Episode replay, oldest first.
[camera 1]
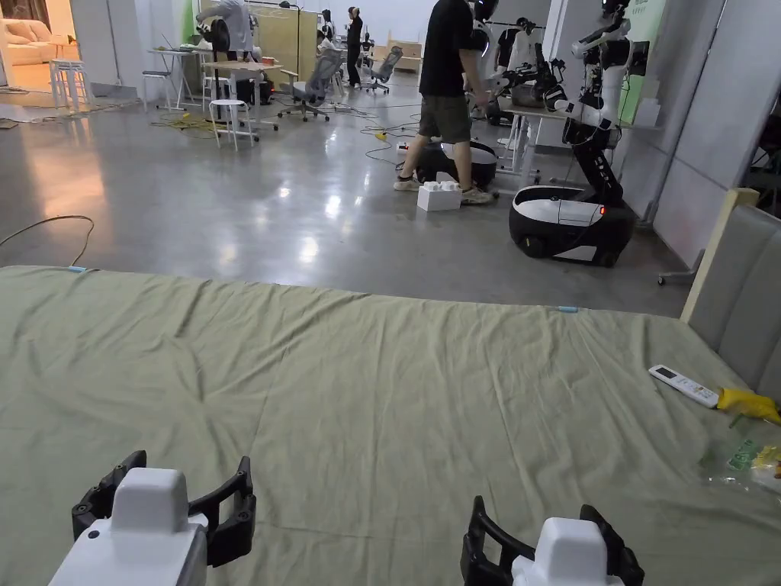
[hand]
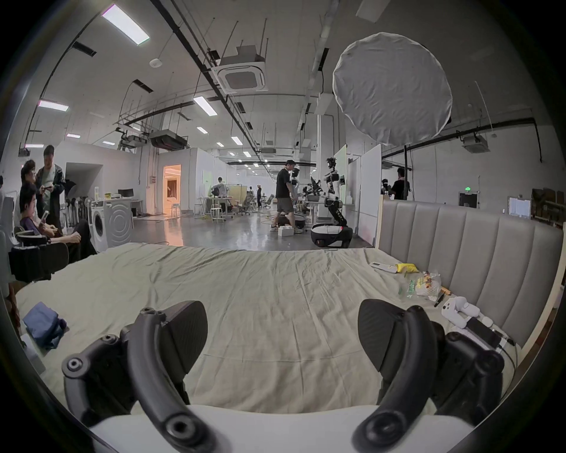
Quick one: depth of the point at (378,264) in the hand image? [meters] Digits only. 0.78
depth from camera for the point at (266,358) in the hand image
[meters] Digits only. 0.29
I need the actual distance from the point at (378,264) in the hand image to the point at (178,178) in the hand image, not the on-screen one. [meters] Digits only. 7.94
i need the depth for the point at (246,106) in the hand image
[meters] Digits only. 5.79
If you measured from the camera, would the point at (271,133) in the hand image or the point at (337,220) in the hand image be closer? point at (337,220) in the hand image
